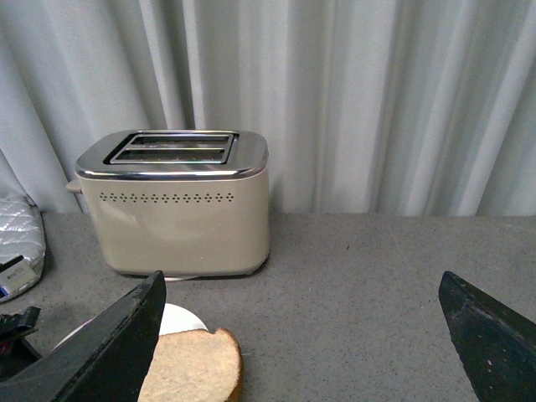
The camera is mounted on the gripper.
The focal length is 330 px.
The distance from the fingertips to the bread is 29.7 centimeters.
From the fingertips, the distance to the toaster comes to 33.6 centimeters.
